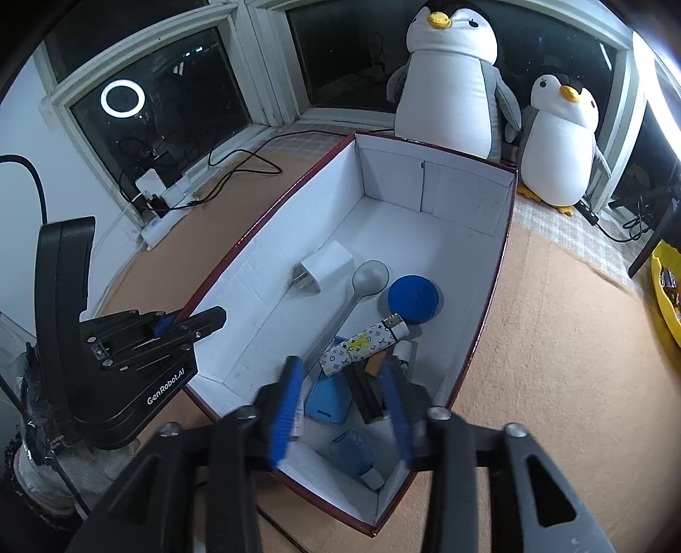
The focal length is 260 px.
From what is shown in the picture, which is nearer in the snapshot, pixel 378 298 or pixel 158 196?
pixel 378 298

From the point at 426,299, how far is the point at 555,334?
15.7 cm

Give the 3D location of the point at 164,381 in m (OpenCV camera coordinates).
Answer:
(-0.092, 0.045, 0.109)

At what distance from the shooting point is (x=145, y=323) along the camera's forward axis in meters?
0.157

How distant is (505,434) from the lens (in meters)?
0.064

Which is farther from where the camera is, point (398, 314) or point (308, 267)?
point (308, 267)

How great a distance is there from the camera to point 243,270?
0.216 metres

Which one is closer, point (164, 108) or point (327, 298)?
point (327, 298)

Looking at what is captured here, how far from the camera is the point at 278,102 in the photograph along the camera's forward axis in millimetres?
506

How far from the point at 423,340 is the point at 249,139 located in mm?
597

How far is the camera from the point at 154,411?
0.097 m

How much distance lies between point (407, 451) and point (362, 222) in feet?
0.968

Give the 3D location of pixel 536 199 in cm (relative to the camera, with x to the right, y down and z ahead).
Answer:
(30.4, -15.0, 30.8)

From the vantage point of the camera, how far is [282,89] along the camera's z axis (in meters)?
0.473

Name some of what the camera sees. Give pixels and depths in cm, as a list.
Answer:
- blue case [330,397]: 21.9 cm
- white-lined box [430,187]: 28.0 cm
- patterned lighter [364,344]: 22.3 cm
- black cylinder [363,393]: 20.6 cm

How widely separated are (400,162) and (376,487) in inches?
12.92

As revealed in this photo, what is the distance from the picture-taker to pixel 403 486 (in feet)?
0.325

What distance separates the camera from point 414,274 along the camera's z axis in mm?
275
